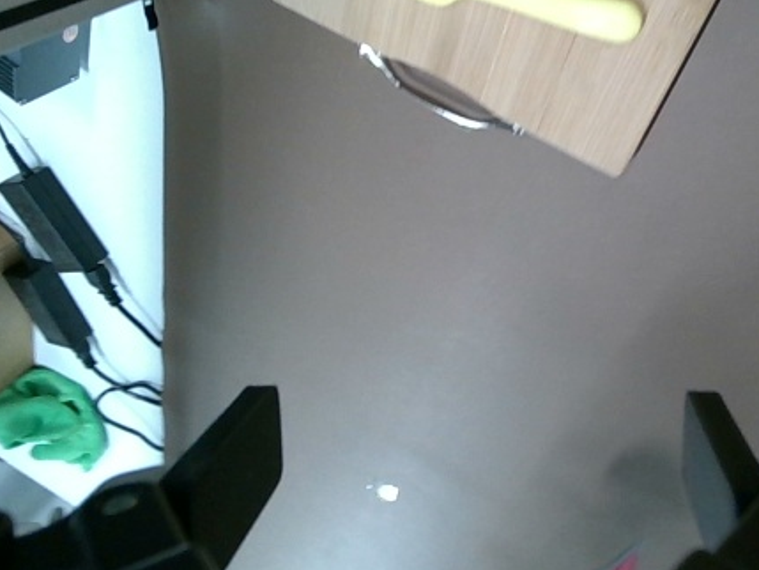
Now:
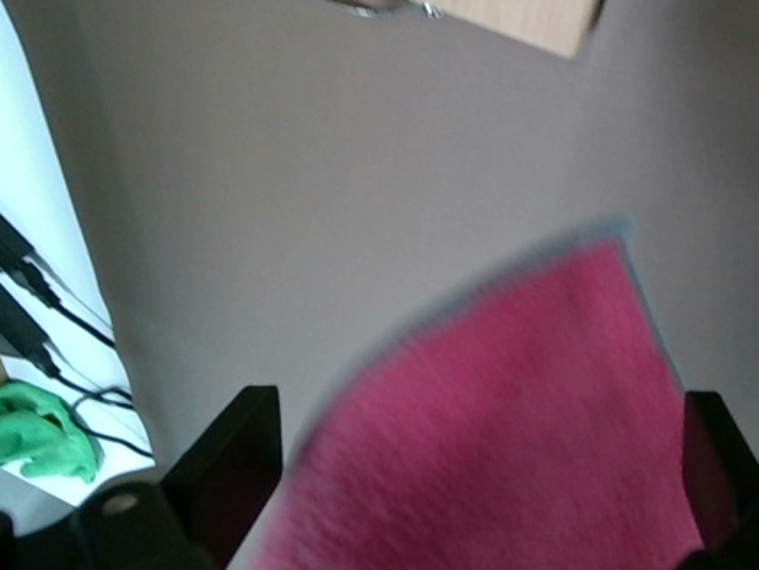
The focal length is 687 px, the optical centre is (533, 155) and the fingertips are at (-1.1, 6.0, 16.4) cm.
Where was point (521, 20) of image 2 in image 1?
[585, 147]
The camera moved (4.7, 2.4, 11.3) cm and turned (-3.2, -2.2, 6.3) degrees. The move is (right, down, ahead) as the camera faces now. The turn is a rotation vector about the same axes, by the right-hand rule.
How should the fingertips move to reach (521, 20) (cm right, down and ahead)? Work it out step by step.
Match in image 1: (585, 147)
Lens distortion: small
Without the rotation = (585, 147) rotated by (3.2, 2.2, -6.3) degrees = (608, 101)
Disparity in x = 608 - 521 = 87 px
Pixels from centre = 608 - 533 = 75 px
Depth = (focal length * move right - pixels from centre * move ahead) / disparity = (687 * 4.7 - 75 * 11.3) / 87 = (3228.9 - 847.5) / 87 = 2381.4 / 87 = 27.4 cm
Right of the camera = (x - centre x) * depth / focal length = (521 - 533) * 27.4 / 687 = -0.5 cm
Down from the camera = (y - centre y) * depth / focal length = (20 - 155) * 27.4 / 687 = -5.4 cm
From the fingertips = (right, down, depth) - fingertips = (-0.5, -5.4, 27.4) - (-1.1, 6.0, 16.4) = (0.6, -11.4, 11.0) cm
Would the fingertips close on that exact spot? no
